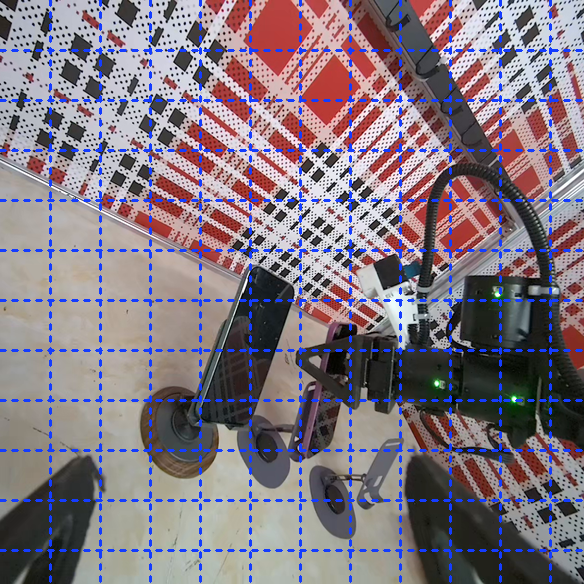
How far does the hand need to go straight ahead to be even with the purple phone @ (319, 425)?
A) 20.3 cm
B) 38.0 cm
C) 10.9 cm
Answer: A)
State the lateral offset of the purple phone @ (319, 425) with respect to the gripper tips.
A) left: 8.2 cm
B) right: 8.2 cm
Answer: B)
